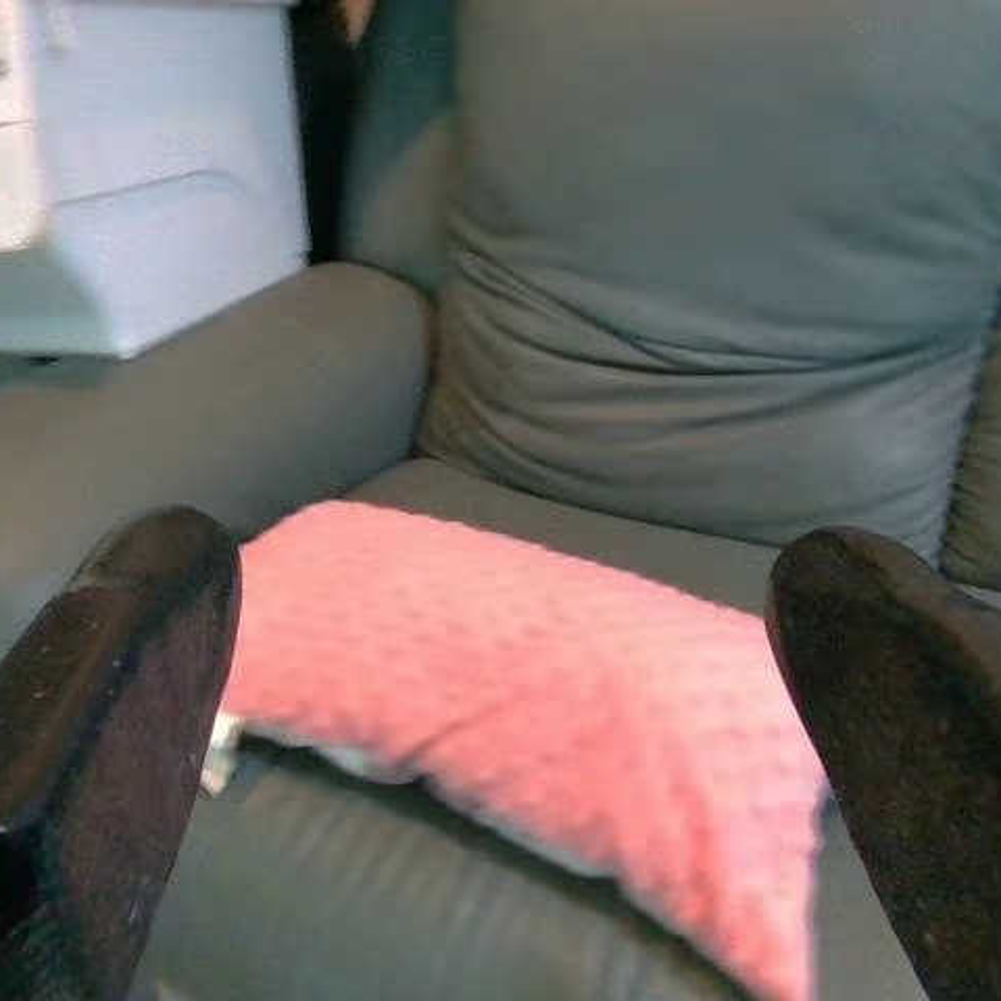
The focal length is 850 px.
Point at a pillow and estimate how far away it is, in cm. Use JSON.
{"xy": [601, 714], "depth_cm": 45.9}
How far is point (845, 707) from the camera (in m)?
0.09
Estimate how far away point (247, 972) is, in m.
0.51
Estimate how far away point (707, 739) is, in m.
0.45
